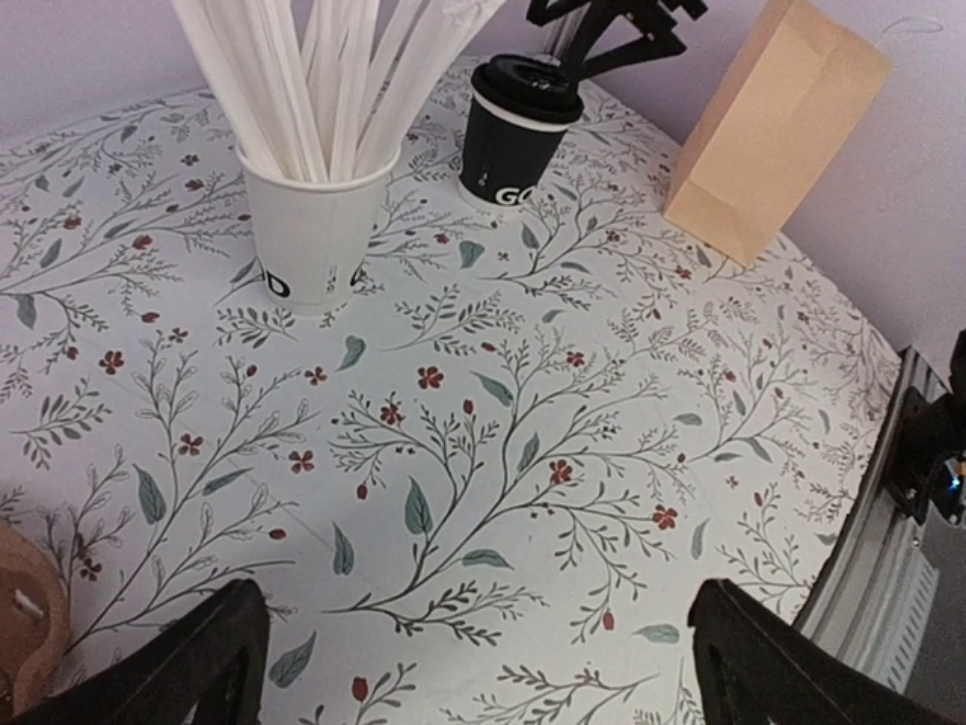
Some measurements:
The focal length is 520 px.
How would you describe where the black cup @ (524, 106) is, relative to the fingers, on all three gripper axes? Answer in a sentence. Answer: Go 0.031 m to the right, 0.102 m up and 0.313 m forward.
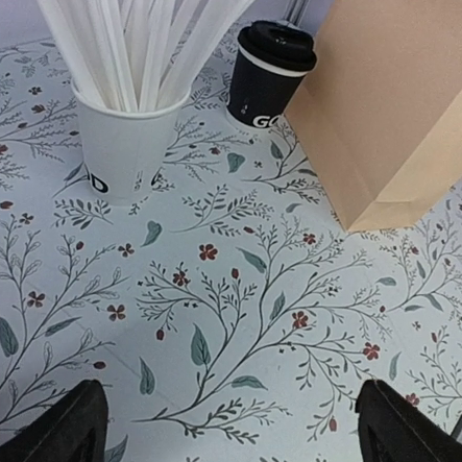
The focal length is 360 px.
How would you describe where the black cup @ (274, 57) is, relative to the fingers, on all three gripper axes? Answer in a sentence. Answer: Go 0.041 m to the right, 0.094 m up and 0.300 m forward.
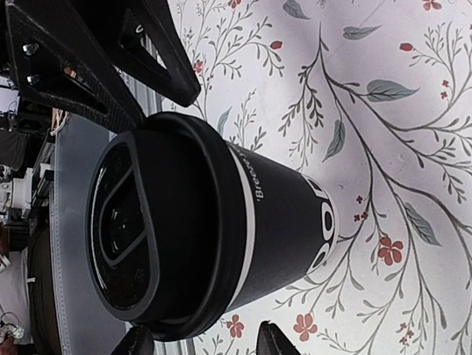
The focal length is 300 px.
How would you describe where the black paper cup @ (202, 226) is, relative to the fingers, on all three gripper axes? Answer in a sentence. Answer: Go 0.000 m to the left, 0.037 m up and 0.014 m forward.
